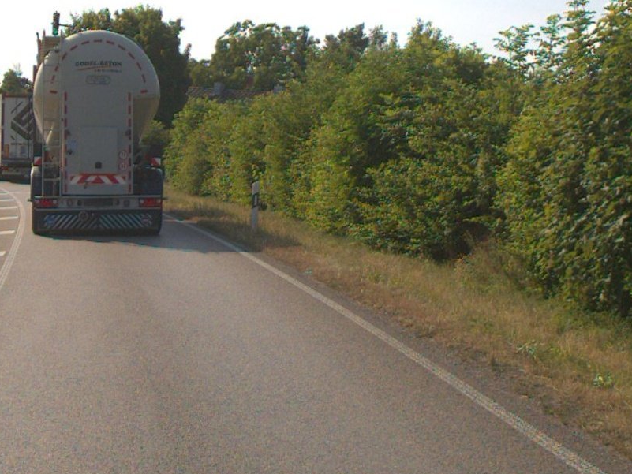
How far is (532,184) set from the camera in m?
15.6

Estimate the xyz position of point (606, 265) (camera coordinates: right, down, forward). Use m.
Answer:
(2.89, 0.26, 13.25)

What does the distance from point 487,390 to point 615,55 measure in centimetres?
564

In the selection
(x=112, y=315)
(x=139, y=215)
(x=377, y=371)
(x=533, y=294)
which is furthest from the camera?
(x=139, y=215)

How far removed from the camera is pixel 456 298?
46.2 ft

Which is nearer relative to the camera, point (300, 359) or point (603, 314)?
point (300, 359)

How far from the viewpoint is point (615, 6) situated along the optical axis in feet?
47.5

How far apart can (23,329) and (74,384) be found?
2.73m

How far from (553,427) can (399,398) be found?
1.19 meters

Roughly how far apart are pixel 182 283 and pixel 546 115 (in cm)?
476

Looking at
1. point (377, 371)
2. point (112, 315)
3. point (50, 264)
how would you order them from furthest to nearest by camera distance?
point (50, 264)
point (112, 315)
point (377, 371)

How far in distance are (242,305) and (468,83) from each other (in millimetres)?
7708

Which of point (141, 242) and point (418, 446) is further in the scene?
point (141, 242)

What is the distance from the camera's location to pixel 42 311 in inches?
493

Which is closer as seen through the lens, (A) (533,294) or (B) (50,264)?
(A) (533,294)

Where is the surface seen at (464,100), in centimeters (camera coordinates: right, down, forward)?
(208, -185, 1830)

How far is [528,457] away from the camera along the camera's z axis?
276 inches

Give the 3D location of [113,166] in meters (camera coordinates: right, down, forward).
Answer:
(-3.77, -1.23, 23.48)

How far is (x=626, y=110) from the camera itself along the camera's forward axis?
13.1m

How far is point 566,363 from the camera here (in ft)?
31.5

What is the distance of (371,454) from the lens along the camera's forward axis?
6.77 m

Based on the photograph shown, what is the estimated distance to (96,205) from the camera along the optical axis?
23485mm

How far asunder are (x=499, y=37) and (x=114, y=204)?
8750mm
